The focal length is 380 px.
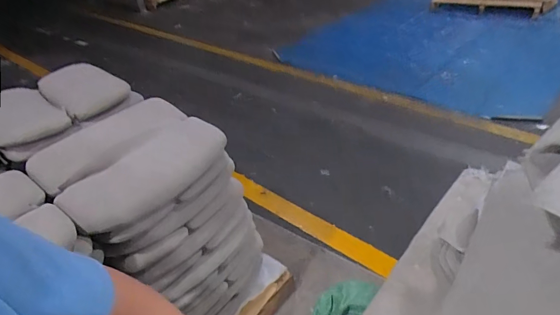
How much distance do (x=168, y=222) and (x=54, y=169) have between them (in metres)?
0.34

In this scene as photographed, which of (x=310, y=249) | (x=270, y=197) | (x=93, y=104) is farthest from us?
(x=270, y=197)

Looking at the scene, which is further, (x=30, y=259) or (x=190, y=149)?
(x=190, y=149)

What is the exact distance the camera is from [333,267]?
5.406 feet

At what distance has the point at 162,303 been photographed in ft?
1.29

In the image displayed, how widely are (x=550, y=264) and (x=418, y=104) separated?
2378 millimetres

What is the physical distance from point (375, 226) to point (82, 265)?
1973 mm

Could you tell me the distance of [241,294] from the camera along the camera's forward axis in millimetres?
1375

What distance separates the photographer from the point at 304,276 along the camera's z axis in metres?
1.62

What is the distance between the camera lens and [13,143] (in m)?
1.10

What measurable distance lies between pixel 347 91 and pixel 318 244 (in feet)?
4.78

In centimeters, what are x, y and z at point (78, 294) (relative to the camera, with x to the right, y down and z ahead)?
(-16.6, 11.3, 31.6)

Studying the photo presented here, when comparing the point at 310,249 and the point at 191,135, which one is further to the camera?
the point at 310,249

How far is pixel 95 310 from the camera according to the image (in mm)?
325

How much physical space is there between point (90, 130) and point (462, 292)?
3.543ft

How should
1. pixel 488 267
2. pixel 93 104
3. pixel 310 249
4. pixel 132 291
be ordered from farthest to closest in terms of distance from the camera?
pixel 310 249
pixel 93 104
pixel 488 267
pixel 132 291

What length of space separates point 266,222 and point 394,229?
0.74 m

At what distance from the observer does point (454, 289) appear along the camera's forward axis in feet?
2.00

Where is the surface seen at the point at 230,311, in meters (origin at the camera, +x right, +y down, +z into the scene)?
(-0.175, 0.545, 1.351)

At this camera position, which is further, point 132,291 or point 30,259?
point 132,291

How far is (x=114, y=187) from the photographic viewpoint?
979 millimetres

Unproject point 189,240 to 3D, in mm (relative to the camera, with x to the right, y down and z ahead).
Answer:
(-257, 236, 1086)

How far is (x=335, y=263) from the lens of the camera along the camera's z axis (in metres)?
1.67
